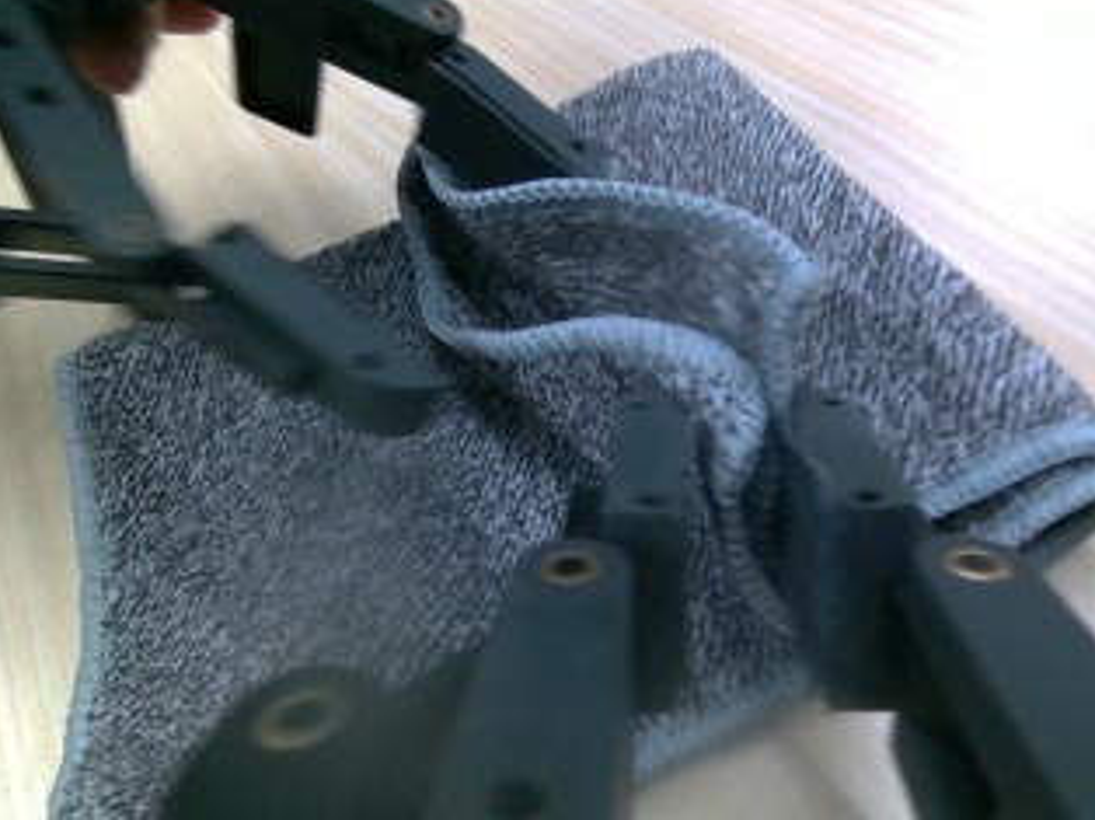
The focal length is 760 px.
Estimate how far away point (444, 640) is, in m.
0.11
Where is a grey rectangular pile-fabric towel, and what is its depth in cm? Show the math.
Position in the image: (298, 542)
Edge pixels: (71, 728), (927, 244)
Size in the image = sqrt((927 - 71)^2 + (728 - 244)^2) = 983 px
Actual size ≈ 17.5 cm
Depth = focal length * actual size / size in the image = 760 * 17.5 / 983 = 13.5 cm
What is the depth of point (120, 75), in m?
0.15
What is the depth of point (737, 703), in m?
0.10
